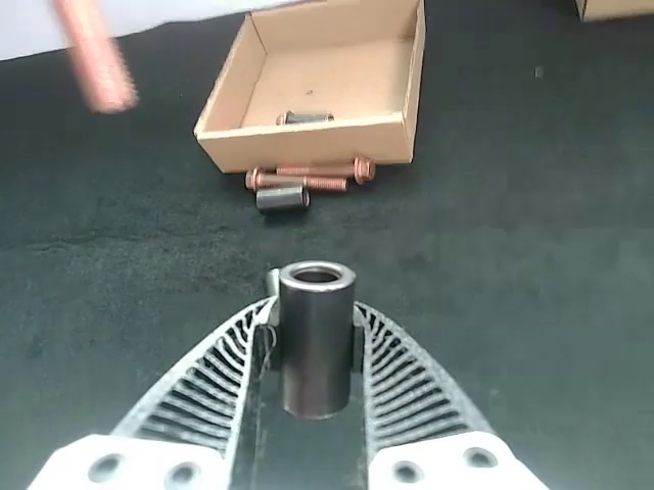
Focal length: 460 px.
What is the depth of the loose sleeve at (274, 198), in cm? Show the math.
Actual size ≈ 3.8 cm
Edge pixels: (255, 200), (308, 195)
Size in the image = sqrt((308 - 255)^2 + (200 - 195)^2) = 53 px
Distance = focal length * actual size / size in the image = 460 * 3.8 / 53 = 33.0 cm
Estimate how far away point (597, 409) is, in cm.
20.6
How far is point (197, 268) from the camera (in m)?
0.325
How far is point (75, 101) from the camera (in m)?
0.523
